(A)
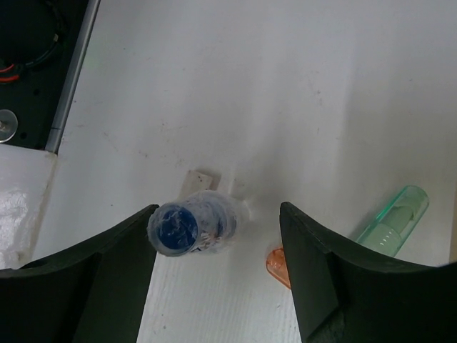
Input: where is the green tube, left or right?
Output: right
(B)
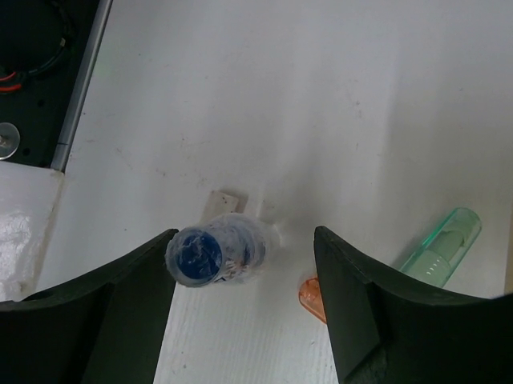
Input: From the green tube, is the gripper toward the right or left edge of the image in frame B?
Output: left
